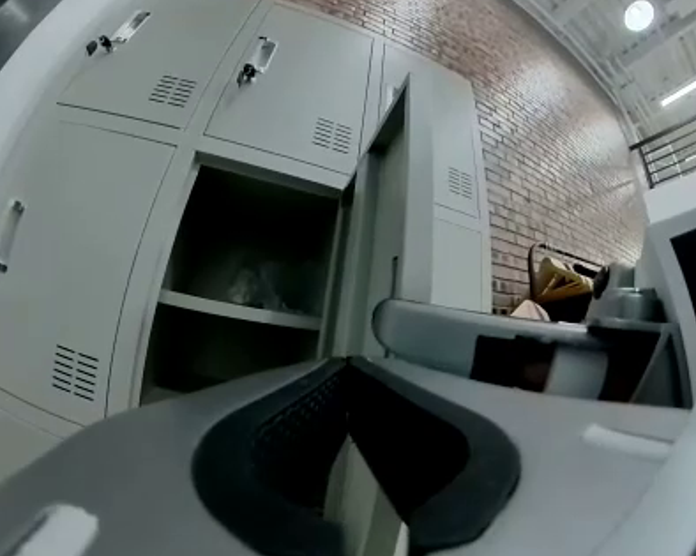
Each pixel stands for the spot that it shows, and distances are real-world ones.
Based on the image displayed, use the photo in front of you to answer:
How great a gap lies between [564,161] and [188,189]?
7.983 ft

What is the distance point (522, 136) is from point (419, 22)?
40.13 inches

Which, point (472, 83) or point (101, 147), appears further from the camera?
point (472, 83)

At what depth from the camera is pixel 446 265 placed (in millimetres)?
476

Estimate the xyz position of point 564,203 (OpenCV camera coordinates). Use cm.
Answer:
(149.2, -45.7, 149.6)

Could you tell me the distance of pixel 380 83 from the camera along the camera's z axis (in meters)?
0.480

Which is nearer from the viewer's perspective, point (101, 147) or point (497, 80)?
point (101, 147)

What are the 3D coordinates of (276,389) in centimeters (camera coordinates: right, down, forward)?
(-2.3, 3.7, 8.5)

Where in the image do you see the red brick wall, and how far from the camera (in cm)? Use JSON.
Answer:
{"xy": [532, 105], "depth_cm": 157.7}

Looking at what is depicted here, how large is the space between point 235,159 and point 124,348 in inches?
12.05

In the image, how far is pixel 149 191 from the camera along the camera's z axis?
30.5 centimetres

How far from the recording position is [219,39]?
35.5cm

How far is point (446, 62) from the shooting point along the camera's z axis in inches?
48.46

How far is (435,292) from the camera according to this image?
1.504 ft

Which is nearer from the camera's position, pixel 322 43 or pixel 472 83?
pixel 322 43

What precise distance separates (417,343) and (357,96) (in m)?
0.519

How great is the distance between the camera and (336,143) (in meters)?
0.423

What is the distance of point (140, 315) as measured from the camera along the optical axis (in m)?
0.291

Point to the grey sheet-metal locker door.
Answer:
[394, 228]
